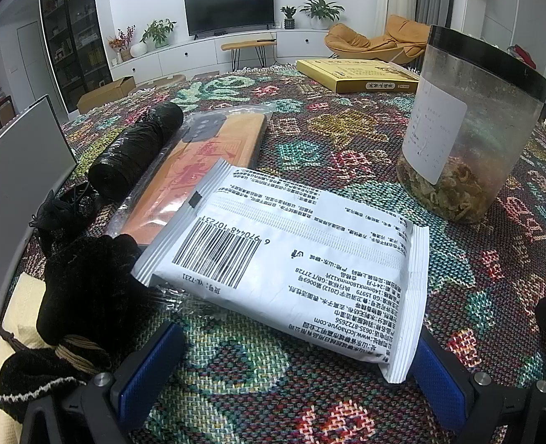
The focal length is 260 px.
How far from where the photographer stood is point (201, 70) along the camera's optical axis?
88.98 inches

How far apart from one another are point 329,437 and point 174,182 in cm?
16.9

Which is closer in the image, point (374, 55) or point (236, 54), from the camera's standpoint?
point (374, 55)

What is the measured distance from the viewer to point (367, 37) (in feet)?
6.382

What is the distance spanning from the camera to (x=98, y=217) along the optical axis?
0.168m

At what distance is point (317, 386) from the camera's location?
0.089 metres

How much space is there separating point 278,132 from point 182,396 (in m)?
0.214

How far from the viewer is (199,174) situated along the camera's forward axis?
0.551 feet

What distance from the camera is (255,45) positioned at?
1.937 m

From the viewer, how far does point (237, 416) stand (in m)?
0.082

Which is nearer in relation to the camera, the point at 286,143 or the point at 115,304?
the point at 115,304

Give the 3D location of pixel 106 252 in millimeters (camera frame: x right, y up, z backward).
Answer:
(-74, -11, -96)

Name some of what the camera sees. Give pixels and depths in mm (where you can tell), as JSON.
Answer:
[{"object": "small black pouch", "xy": [67, 209]}, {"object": "black roll", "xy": [138, 151], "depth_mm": 173}, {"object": "grey laptop lid", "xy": [1, 197]}, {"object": "orange wrapped box", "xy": [208, 164]}, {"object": "white soft wipes pack", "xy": [287, 268], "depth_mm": 97}, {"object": "clear plastic jar", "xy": [470, 131]}]

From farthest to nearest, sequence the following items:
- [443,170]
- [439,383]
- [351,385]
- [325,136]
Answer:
[325,136] → [443,170] → [351,385] → [439,383]

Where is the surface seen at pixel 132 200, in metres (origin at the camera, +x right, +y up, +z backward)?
(-0.098, 0.017, -0.159)

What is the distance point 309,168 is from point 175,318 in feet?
0.444

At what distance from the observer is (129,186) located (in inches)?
6.48

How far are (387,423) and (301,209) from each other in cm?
10.4
